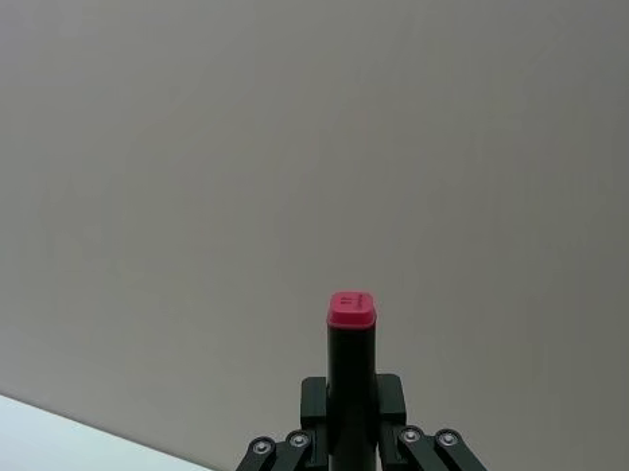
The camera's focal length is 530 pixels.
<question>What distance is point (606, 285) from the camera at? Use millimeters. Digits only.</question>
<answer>290</answer>
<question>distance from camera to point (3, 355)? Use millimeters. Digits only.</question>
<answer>528</answer>
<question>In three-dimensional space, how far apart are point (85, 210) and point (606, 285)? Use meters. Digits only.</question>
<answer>0.386</answer>
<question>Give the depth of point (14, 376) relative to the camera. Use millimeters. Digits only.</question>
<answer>527</answer>
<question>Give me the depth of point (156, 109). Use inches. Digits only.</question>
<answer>15.4</answer>
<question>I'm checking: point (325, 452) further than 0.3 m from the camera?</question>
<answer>Nope.</answer>
